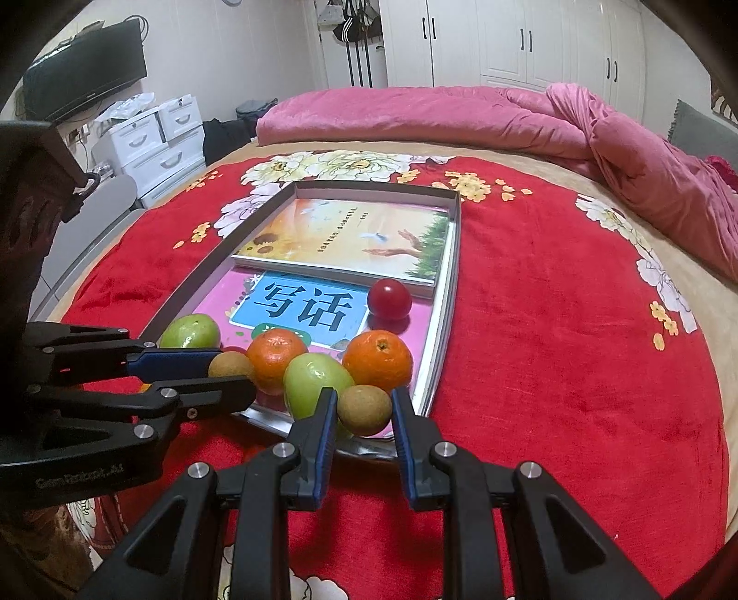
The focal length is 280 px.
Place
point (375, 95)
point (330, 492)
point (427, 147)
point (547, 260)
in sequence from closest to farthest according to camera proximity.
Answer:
point (330, 492) → point (547, 260) → point (427, 147) → point (375, 95)

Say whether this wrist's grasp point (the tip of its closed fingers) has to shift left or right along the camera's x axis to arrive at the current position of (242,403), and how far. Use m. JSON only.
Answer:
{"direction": "left", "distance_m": 0.062}

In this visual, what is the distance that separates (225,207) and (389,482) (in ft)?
1.38

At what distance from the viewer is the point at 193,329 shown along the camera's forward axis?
173 mm

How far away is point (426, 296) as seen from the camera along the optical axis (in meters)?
0.22

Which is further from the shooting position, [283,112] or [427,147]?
[283,112]

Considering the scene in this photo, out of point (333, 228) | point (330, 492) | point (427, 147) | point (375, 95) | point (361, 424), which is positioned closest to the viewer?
point (361, 424)

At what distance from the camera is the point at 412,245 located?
0.26 metres

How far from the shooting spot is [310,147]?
23.46 inches

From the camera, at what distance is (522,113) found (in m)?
0.47

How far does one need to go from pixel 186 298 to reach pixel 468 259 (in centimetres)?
26.9

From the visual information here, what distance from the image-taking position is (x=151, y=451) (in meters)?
0.06

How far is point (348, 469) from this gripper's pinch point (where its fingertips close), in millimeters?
50

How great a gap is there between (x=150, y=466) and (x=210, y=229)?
0.35m

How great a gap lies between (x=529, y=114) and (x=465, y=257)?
59.2 centimetres

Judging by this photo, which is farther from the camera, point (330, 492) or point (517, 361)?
point (517, 361)

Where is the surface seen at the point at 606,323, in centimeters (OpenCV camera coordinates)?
(20.9, 0.1, 18.0)

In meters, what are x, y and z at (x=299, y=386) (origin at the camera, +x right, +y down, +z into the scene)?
(-0.033, 0.031, 0.135)

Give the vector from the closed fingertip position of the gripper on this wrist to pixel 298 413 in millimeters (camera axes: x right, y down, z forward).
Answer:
(-35, 9, 4)

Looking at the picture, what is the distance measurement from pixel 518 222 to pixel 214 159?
164.4 cm

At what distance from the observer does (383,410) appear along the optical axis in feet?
0.36

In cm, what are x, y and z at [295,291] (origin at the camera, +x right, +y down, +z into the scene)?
(-6.1, -2.7, 24.0)

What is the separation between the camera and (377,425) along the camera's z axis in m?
0.11

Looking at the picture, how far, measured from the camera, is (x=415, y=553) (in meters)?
0.11

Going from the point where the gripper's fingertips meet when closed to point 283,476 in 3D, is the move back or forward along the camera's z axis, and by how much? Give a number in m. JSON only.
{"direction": "back", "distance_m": 0.059}

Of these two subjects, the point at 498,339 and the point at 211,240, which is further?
the point at 211,240

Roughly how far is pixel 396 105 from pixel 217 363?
2.425ft
